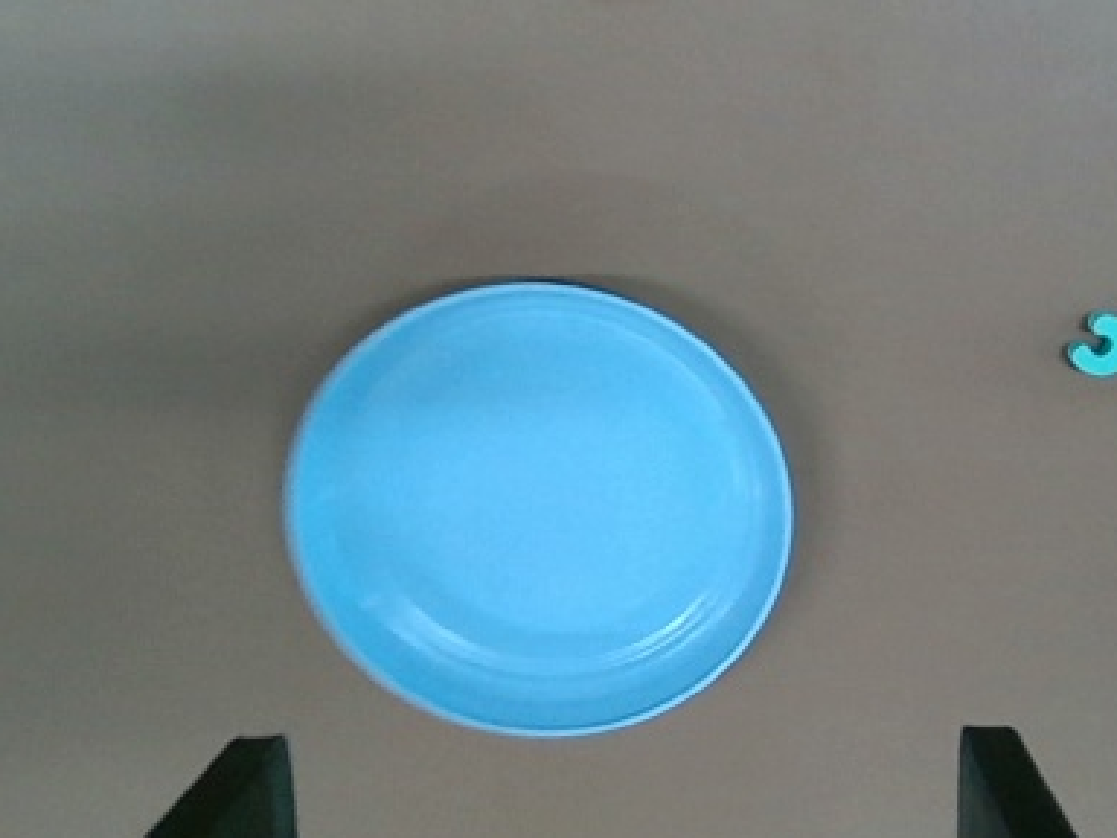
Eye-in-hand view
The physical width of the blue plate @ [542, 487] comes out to 7.8 inches.
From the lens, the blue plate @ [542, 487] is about 18.1 inches away.
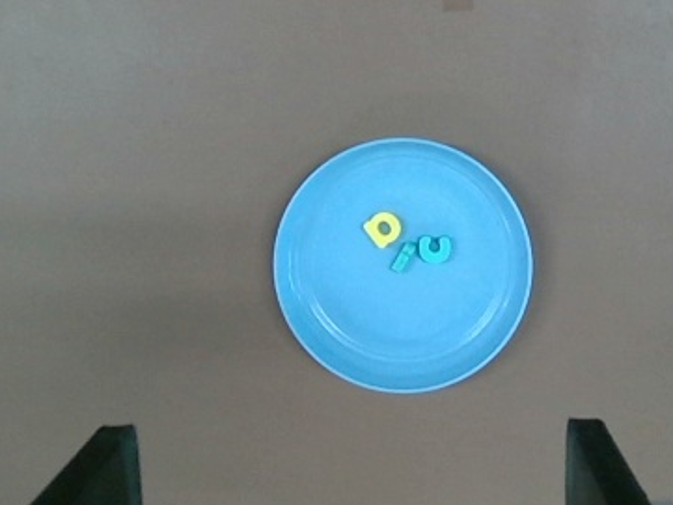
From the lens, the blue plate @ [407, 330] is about 22.6 inches away.
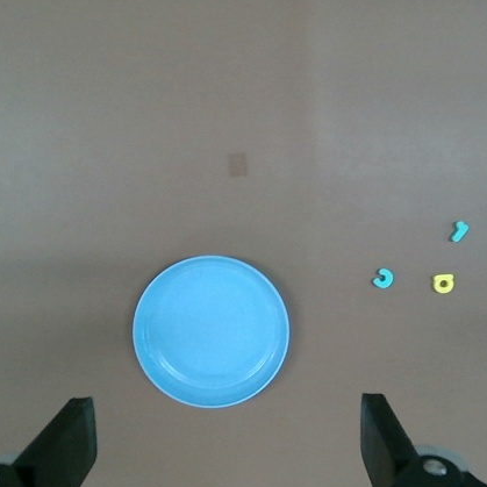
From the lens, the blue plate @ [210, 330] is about 23.2 inches away.
